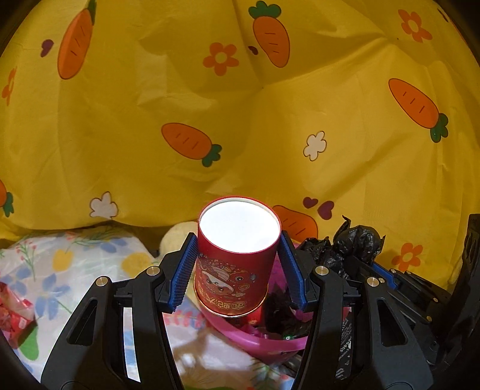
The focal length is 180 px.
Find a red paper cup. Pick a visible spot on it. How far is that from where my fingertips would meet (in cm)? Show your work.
Where the fingertips would meet: pixel (237, 238), depth ≈ 13.1 cm
Red paper cup: pixel (234, 264), depth ≈ 9.3 cm
Forward = object depth - fingertip depth = 9.3 - 13.1 = -3.8 cm
Right of the fingertips ≈ -0.1 cm
Down from the fingertips ≈ 0.5 cm
Distance = sqrt(forward^2 + right^2 + down^2) = sqrt((-3.8)^2 + (-0.1)^2 + 0.5^2) = 3.8 cm
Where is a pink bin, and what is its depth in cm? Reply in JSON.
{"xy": [264, 342], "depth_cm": 14.5}
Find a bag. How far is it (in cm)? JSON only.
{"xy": [354, 243], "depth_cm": 14.3}
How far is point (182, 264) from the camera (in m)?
0.083
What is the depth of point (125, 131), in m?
0.311
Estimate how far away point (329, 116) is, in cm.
34.8
